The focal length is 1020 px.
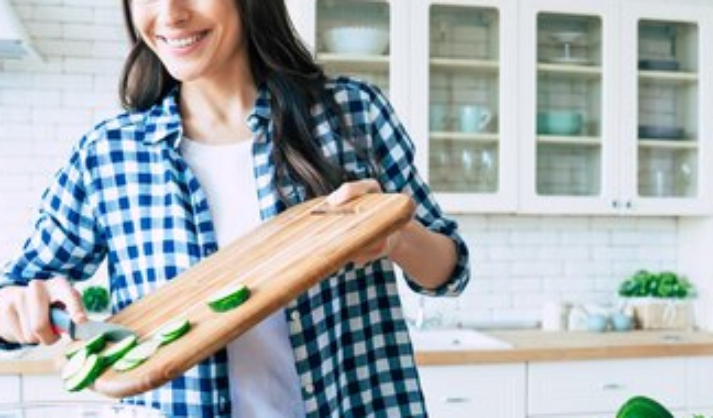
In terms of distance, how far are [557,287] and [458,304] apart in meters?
0.49

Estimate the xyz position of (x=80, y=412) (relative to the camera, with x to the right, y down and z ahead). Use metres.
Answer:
(-0.37, 0.27, 1.37)

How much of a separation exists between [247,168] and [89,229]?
1.06ft

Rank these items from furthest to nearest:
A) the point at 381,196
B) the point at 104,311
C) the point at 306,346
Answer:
the point at 104,311 → the point at 306,346 → the point at 381,196

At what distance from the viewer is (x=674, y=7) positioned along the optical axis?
4364 millimetres

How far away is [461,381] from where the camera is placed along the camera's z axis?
372cm

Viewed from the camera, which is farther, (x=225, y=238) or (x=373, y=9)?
(x=373, y=9)

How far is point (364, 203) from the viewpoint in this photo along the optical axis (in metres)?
1.48

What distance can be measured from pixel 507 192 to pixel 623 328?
2.67 feet

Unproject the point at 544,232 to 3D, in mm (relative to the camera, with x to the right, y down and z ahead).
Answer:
(858, 105, 4607)

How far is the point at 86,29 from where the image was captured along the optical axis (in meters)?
4.25

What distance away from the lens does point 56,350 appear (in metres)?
3.59

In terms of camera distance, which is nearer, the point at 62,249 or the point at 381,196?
the point at 381,196

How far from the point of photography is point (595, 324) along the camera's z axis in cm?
433

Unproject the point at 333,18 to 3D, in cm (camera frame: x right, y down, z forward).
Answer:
(-9, -76, 413)

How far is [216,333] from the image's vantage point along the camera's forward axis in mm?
1264

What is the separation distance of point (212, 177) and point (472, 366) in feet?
6.77

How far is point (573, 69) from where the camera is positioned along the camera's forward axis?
4.30 meters

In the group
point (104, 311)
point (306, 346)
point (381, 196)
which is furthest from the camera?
point (104, 311)

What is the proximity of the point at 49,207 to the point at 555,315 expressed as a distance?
9.61ft

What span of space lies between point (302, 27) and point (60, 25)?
100 centimetres

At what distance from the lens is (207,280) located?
1.47 m

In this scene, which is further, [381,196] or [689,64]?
[689,64]
